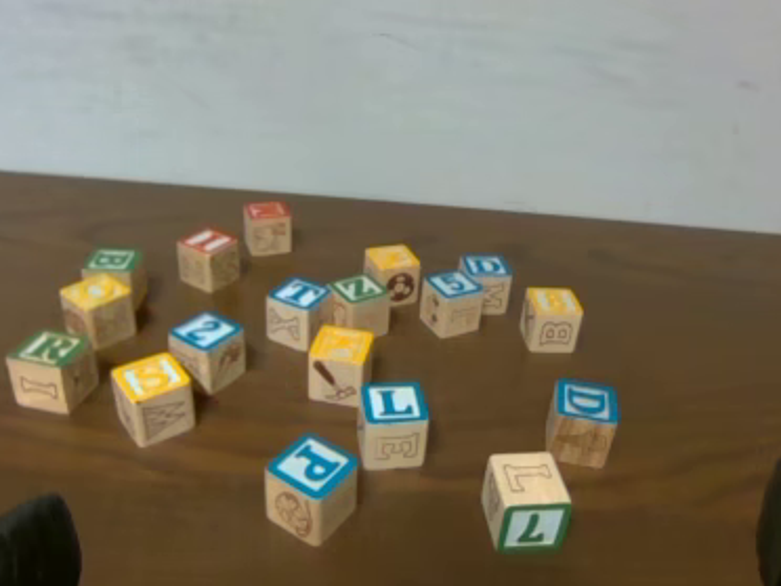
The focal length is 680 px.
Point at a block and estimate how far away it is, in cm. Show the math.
Pixel: (315, 469)
Edge pixels: (286, 528), (336, 448)
Apparent size = √((336 - 286)² + (528 - 448)²) = 94 px
Physical size ≈ 4.0 cm
Distance = focal length · physical size / apparent size = 680 · 4.0 / 94 = 28.9 cm
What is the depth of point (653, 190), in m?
0.614
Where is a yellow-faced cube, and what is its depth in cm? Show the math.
Pixel: (152, 383)
Edge pixels: (141, 359), (167, 437)
Apparent size = √((167 - 141)² + (437 - 359)²) = 82 px
Physical size ≈ 4.1 cm
Distance = focal length · physical size / apparent size = 680 · 4.1 / 82 = 34.0 cm
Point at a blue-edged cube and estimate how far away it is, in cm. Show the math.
Pixel: (206, 345)
Edge pixels: (189, 319), (237, 377)
Apparent size = √((237 - 189)² + (377 - 319)²) = 75 px
Physical size ≈ 4.1 cm
Distance = focal length · physical size / apparent size = 680 · 4.1 / 75 = 37.2 cm
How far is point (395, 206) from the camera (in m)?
0.615
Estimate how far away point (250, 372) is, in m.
0.393
